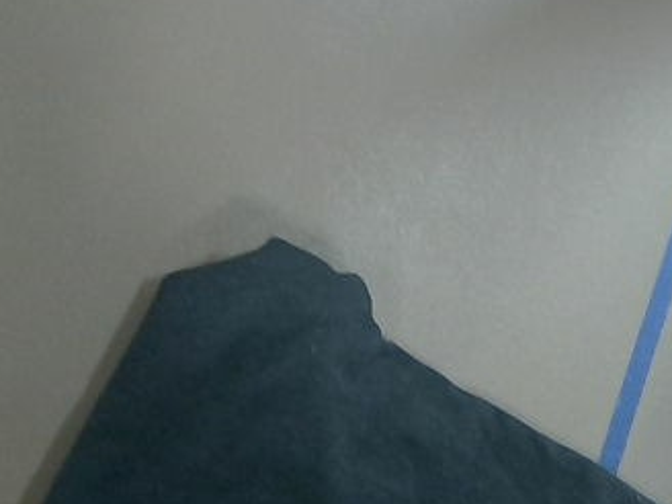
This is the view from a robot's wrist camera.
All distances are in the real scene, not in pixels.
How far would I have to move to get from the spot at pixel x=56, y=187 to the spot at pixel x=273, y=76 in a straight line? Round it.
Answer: I'd say 7 cm.
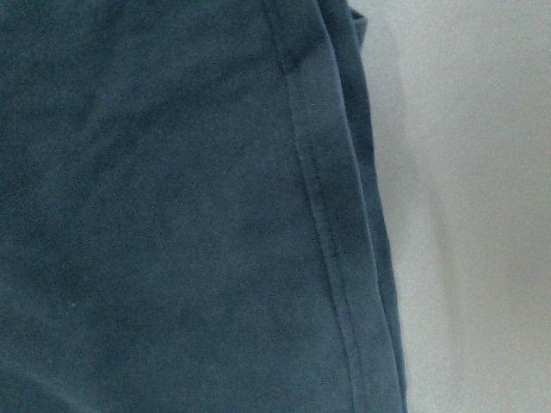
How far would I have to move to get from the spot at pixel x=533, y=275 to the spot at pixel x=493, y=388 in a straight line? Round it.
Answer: I'd say 6 cm.
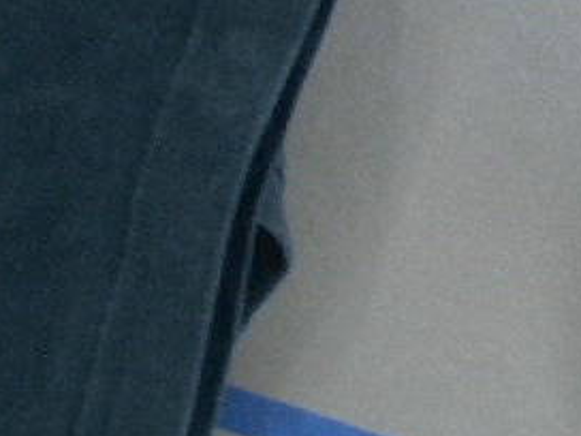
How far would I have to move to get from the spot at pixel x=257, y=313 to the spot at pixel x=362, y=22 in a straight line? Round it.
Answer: I'd say 6 cm.
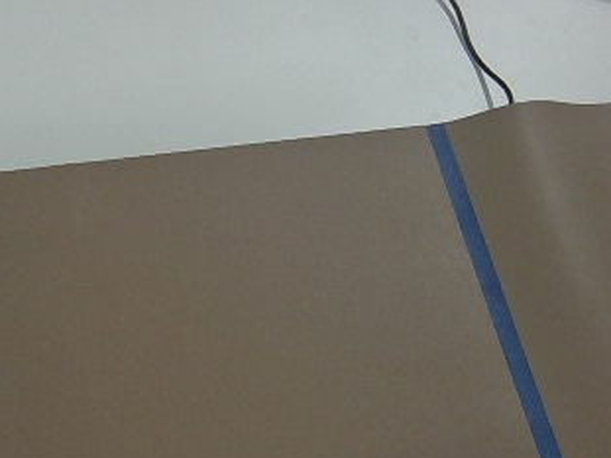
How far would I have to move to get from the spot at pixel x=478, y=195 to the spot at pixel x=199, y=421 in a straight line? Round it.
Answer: I'd say 19 cm.
